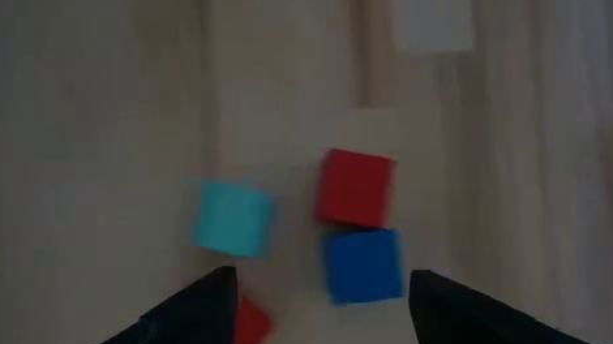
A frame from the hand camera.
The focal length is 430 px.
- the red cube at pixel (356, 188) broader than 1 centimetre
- yes
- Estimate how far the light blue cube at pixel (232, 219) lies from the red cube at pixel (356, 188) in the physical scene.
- I'd say 5.6 centimetres.
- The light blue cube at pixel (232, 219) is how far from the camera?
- I'd say 19.1 centimetres.
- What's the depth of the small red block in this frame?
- Approximately 18.9 centimetres.
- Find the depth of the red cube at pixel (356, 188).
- It's about 18.2 centimetres away.
